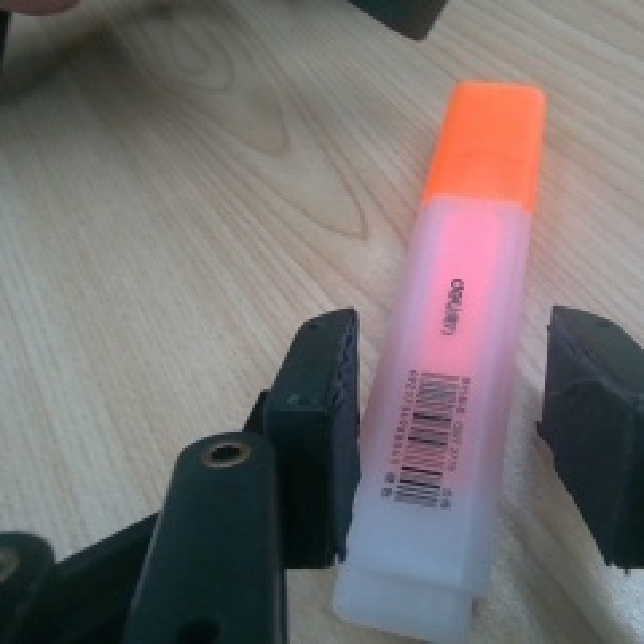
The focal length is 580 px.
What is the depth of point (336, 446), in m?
0.071
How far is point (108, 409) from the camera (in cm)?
11.9
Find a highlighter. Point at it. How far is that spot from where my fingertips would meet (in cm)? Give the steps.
Where the fingertips would meet: pixel (449, 366), depth ≈ 11.2 cm
Highlighter: pixel (436, 422), depth ≈ 9.7 cm
Forward = object depth - fingertip depth = 9.7 - 11.2 = -1.5 cm
Right of the fingertips ≈ -0.4 cm
Down from the fingertips ≈ 0.8 cm
Straight-line distance = sqrt(forward^2 + right^2 + down^2) = sqrt((-1.5)^2 + (-0.4)^2 + 0.8^2) = 1.7 cm
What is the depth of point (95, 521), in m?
0.106
